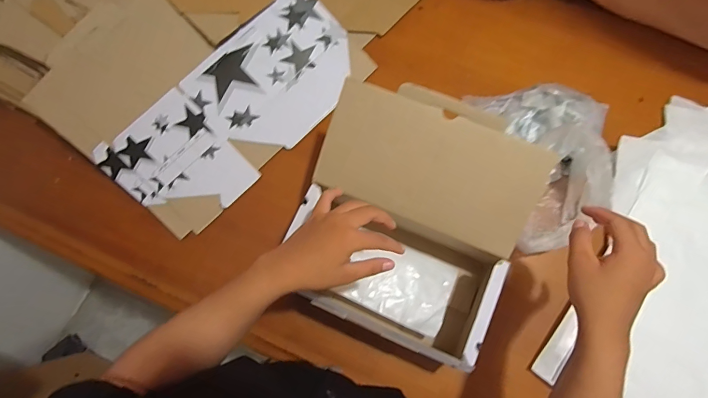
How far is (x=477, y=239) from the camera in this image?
1.551ft

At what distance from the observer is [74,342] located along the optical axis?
1353mm

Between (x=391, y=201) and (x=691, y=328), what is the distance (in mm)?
450

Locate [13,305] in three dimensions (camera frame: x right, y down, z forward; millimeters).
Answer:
(-1096, 345, 1184)

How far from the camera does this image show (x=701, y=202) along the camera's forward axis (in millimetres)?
562

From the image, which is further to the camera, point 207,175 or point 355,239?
point 207,175

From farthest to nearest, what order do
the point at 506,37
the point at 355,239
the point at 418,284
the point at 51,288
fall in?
the point at 51,288, the point at 506,37, the point at 418,284, the point at 355,239

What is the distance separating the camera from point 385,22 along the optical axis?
2.189ft

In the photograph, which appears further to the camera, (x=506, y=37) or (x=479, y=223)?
(x=506, y=37)

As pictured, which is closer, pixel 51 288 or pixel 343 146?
pixel 343 146

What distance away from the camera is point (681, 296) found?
20.48 inches

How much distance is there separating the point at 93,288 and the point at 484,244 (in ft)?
4.848

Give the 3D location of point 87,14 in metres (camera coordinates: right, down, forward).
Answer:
(-0.427, -0.295, 0.589)

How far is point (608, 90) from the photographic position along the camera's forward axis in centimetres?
64.3

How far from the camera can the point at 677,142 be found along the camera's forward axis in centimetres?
58.3

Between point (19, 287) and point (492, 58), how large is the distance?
151.7 cm

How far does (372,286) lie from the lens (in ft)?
1.751

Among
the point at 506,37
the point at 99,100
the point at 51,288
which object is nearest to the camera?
the point at 99,100

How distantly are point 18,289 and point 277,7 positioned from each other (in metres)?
1.252

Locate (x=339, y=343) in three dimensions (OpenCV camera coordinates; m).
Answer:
(-0.022, 0.220, 0.561)

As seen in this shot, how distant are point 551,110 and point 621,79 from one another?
0.726ft

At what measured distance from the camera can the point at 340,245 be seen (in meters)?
0.368

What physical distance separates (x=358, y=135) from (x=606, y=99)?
475 mm
